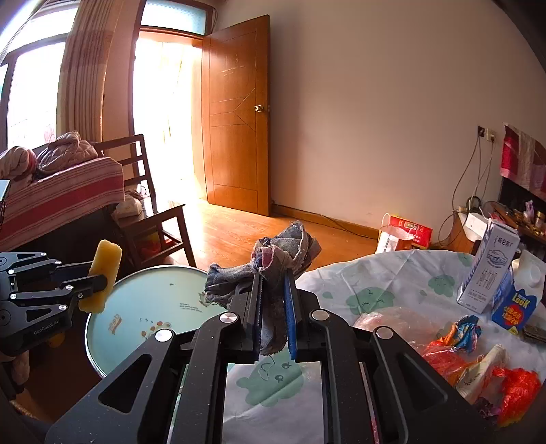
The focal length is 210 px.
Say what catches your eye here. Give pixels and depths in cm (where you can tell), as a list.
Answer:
- basin (147,297): 31.1 cm
- sponge (103,270): 16.5 cm
- white packet (477,368)
- blue wrapper (464,328)
- crumpled plaid rag (273,263): 11.6 cm

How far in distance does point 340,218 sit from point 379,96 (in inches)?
42.08

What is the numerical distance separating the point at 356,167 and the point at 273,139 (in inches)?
30.45

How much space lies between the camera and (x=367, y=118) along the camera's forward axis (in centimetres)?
130.6

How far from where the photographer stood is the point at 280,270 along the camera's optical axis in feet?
0.382

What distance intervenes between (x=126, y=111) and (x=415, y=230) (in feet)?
7.937

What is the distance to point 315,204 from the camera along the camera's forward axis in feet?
6.014

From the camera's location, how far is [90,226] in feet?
2.371

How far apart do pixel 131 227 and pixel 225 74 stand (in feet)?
5.395

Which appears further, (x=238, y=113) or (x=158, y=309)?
(x=238, y=113)

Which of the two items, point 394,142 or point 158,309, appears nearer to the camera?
point 158,309

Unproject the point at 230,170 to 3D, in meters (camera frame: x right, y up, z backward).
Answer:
(-0.399, 0.531, -2.036)

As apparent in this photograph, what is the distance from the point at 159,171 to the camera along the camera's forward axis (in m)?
3.170

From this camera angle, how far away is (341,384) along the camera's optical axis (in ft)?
0.139

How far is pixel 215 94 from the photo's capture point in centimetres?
175.7

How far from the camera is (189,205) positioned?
2.346m

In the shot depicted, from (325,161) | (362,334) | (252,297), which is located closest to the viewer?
(362,334)

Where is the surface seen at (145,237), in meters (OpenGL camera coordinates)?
(-0.869, -0.092, -1.286)
